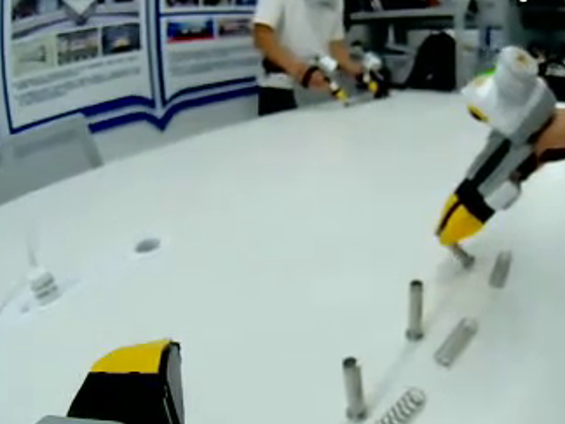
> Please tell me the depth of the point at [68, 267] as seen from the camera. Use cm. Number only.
47.2
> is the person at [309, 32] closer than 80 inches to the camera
Yep
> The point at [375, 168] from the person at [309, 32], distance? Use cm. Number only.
98.4
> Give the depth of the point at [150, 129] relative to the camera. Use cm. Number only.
223.5
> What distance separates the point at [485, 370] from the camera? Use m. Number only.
0.239
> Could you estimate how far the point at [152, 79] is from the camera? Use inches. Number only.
84.1
